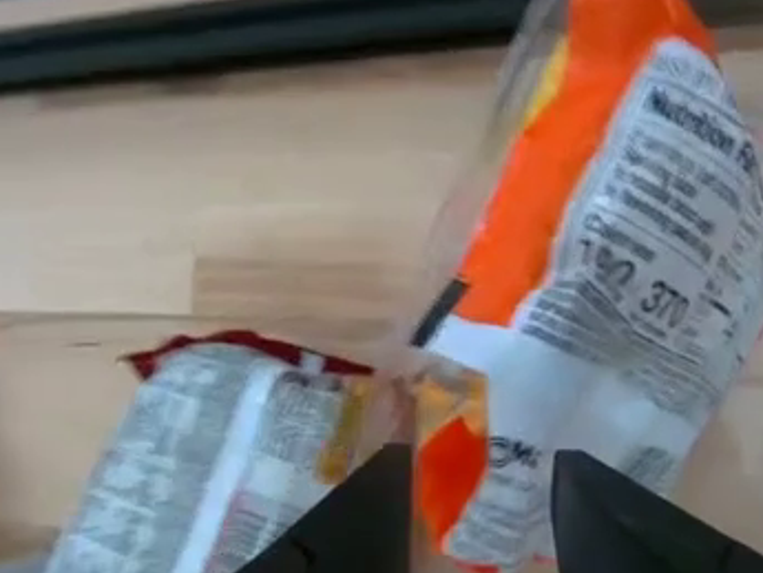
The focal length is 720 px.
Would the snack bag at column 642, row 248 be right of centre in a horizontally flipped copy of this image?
no
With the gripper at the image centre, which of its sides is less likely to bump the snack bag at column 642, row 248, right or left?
left
